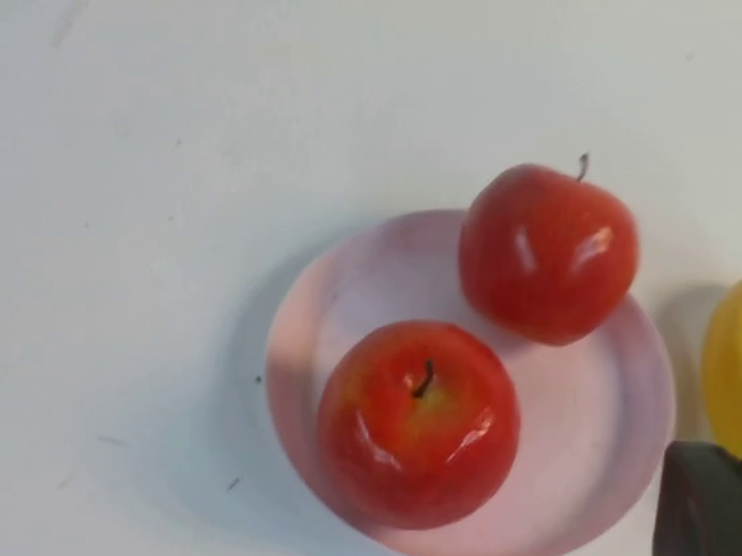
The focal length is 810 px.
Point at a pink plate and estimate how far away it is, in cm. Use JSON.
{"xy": [596, 395], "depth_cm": 38.0}
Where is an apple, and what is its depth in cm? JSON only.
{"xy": [418, 428], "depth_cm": 28.5}
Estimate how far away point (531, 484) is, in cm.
35.4
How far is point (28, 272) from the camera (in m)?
0.39
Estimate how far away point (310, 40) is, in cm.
49.7
